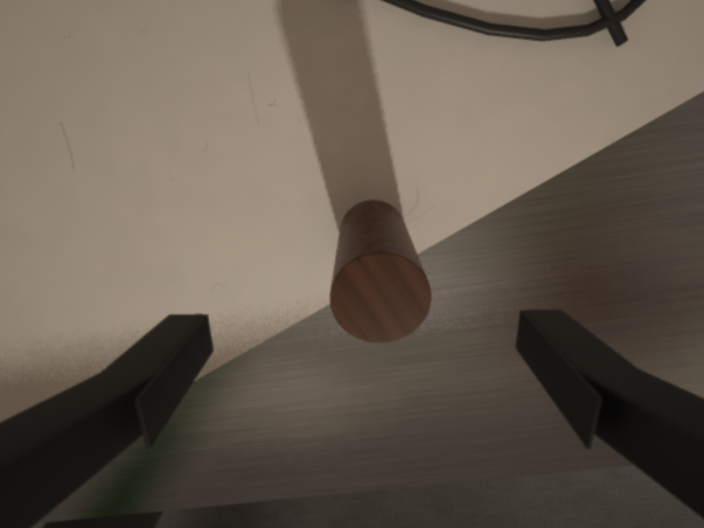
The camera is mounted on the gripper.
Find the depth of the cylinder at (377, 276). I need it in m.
From where the picture was taken, the cylinder at (377, 276) is about 0.124 m away.
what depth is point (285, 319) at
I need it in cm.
In this image, the depth of point (285, 319) is roughly 21.5 cm.
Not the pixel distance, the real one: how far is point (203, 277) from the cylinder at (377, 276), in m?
The vector from point (203, 277) to the cylinder at (377, 276) has a length of 0.120 m.
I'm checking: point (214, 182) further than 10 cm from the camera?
Yes.
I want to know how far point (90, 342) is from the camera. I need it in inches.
In this image, the depth of point (90, 342) is roughly 8.8 in.
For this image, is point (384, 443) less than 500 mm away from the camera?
Yes.
